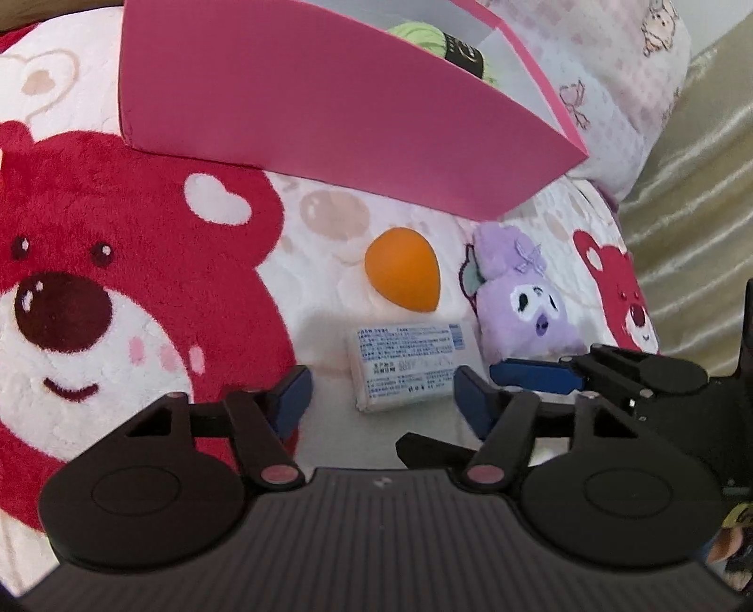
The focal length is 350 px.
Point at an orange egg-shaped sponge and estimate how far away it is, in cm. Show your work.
Position in the image: (404, 274)
Opposite edges: (399, 306), (406, 227)
Apparent size = √((406 - 399)² + (306 - 227)²) = 79 px
Physical size ≈ 4.4 cm
Depth = focal length × physical size / apparent size = 350 × 4.4 / 79 = 19.5 cm
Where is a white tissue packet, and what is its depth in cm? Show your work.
Position in the image: (408, 365)
Opposite edges: (410, 323), (422, 401)
Apparent size = √((422 - 410)² + (401 - 323)²) = 79 px
Physical size ≈ 4.1 cm
Depth = focal length × physical size / apparent size = 350 × 4.1 / 79 = 18.2 cm
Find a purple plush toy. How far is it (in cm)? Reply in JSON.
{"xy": [520, 301], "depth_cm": 21.9}
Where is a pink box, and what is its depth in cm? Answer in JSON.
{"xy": [330, 104], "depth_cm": 15.2}
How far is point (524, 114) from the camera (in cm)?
16.4
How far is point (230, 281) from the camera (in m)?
0.16
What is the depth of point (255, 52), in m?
0.12
